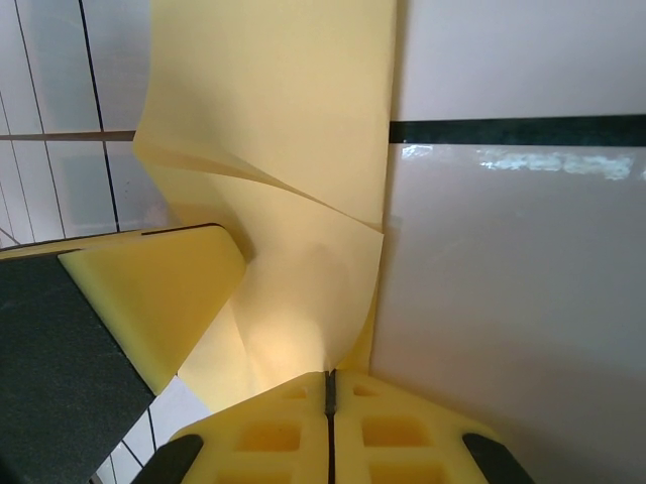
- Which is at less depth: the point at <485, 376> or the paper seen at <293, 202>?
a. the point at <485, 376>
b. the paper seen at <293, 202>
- a. the point at <485, 376>
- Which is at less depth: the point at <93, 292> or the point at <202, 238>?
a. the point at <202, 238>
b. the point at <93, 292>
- b. the point at <93, 292>
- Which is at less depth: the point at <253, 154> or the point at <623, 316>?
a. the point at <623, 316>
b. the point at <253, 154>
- a. the point at <623, 316>
